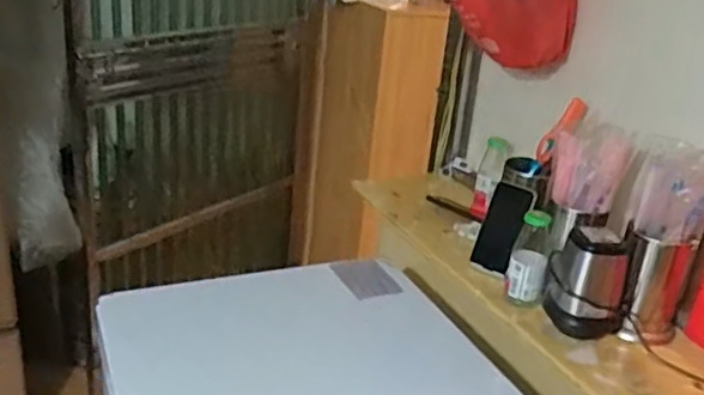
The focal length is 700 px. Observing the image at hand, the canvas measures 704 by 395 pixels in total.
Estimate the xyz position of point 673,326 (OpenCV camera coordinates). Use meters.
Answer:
(0.517, 0.207, 1.128)

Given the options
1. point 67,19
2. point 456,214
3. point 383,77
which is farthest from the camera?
point 383,77

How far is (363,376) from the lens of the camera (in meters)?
1.19

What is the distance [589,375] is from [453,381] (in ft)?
0.83

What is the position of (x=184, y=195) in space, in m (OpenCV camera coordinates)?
(-0.595, -0.006, 2.500)

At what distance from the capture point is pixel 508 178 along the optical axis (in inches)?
52.32

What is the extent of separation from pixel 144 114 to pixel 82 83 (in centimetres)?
22.6

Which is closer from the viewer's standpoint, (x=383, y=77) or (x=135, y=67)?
(x=135, y=67)

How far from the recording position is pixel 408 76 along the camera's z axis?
2.48 metres

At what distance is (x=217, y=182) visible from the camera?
261.3 centimetres

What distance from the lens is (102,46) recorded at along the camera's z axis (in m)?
2.08

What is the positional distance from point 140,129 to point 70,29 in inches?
14.38

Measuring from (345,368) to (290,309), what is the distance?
137 mm

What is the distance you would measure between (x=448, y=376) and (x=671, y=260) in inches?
16.01

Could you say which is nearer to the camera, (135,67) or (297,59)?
(135,67)

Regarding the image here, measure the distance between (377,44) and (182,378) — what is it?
171.8cm

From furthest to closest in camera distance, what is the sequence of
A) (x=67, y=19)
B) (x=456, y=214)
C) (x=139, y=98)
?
(x=139, y=98)
(x=67, y=19)
(x=456, y=214)

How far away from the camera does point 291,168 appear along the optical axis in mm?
2914

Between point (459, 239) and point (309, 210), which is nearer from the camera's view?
point (459, 239)

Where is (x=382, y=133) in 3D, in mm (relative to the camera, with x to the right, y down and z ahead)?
(107, -224, 2457)

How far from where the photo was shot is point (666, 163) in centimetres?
102.7

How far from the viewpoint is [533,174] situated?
52.41 inches

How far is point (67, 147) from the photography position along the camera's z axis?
2.02 metres
